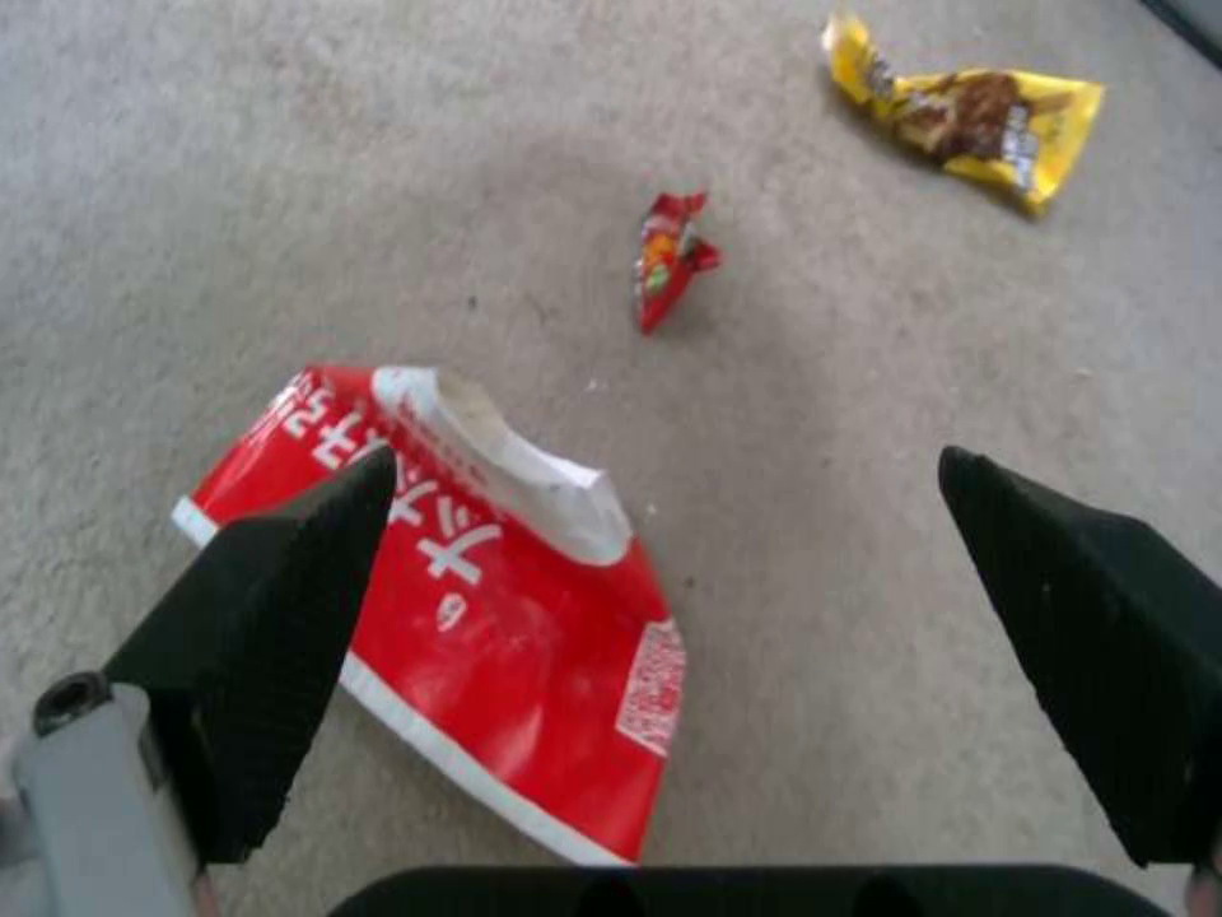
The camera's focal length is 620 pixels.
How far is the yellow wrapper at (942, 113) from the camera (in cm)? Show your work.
Physical span ~ 17.8 cm
Opposite edges: (839, 85), (1079, 152)
Apparent span = sqrt((1079 - 839)**2 + (152 - 85)**2) = 249 px
Depth = focal length * physical span / apparent span = 620 * 17.8 / 249 = 44.3 cm
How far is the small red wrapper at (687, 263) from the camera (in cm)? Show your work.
Physical span ~ 4.4 cm
Opposite edges: (637, 263), (719, 263)
Apparent span = 719 - 637 = 82 px
Depth = focal length * physical span / apparent span = 620 * 4.4 / 82 = 33.3 cm
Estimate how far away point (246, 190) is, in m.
0.277
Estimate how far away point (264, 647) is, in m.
0.078
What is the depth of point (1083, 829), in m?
0.260
